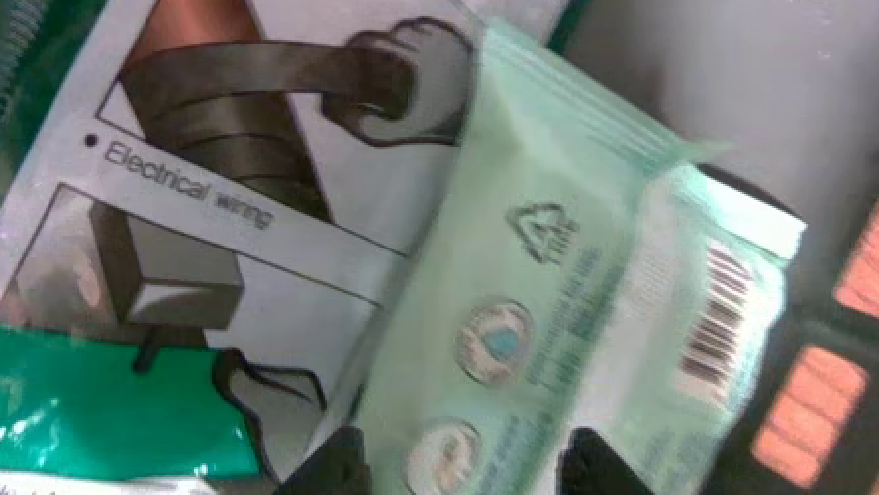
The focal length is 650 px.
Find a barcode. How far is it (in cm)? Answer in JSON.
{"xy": [711, 355], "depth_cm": 11.4}
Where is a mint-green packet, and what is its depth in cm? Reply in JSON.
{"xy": [592, 303], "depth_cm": 9.9}
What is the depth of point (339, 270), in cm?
9.8
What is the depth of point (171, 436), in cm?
9.2
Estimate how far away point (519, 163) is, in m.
0.092
